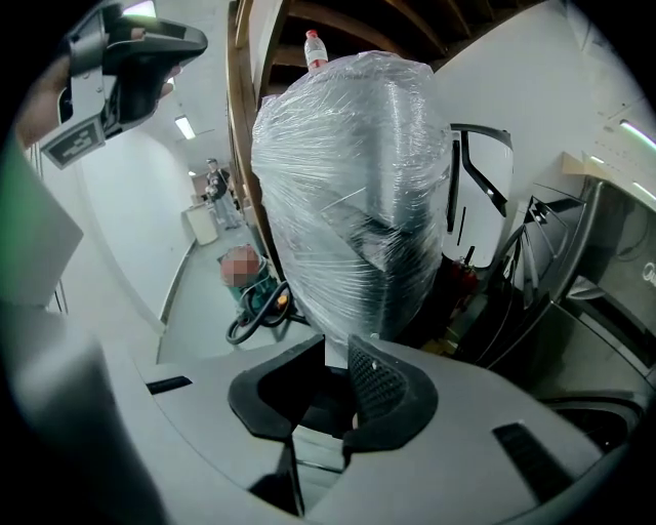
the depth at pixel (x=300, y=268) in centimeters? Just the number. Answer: 54.0
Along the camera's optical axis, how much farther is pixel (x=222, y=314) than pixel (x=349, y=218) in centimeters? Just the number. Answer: 74.1
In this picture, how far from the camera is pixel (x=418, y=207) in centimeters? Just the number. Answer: 29.8
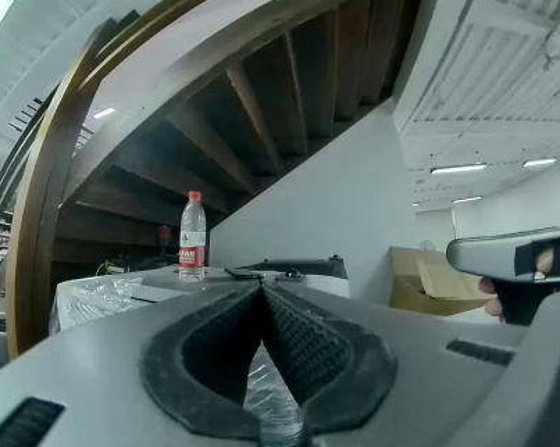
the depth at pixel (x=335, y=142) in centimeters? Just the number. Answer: 166.6
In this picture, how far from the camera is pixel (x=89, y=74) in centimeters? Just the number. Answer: 57.7
